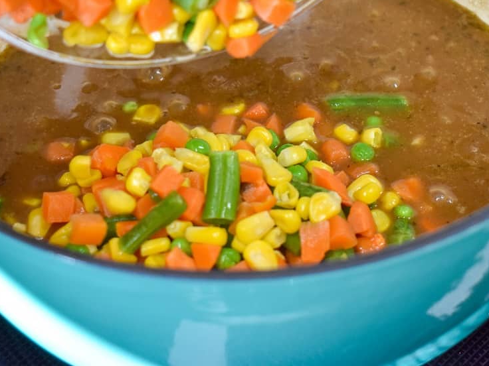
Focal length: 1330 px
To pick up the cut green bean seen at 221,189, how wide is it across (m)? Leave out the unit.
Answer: 0.010
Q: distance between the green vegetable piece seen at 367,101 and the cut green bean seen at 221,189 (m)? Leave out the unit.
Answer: 0.084
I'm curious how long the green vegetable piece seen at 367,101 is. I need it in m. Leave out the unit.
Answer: 0.030
